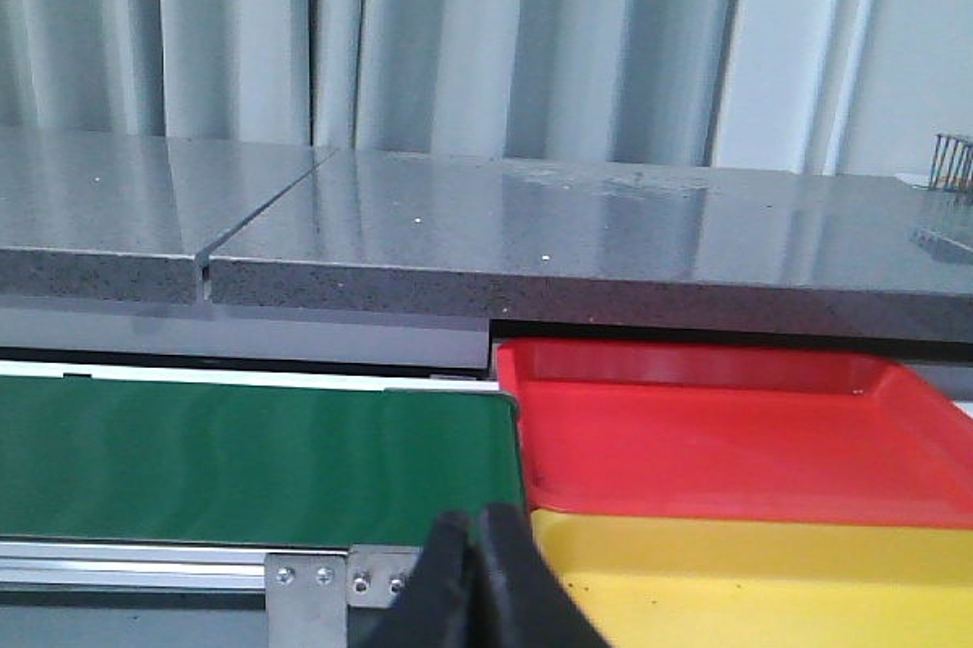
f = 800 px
the yellow tray at (811, 642) forward distance from tips along the gripper's pointing direction (inches):
8.4
the green conveyor belt at (63, 459) forward distance from tips along the gripper's pointing direction (inches):
9.4
the green conveyor belt at (63, 459) offset from gripper (L/R) (inches):
left by 7.7
